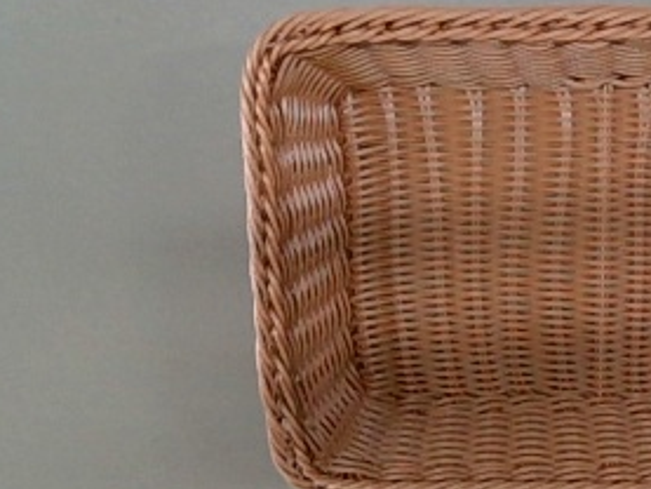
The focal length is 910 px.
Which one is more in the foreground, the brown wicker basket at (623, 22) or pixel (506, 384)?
That would be the brown wicker basket at (623, 22).
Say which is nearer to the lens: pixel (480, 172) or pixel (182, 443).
Looks like pixel (480, 172).
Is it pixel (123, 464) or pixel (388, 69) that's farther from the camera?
Pixel (123, 464) is further away.
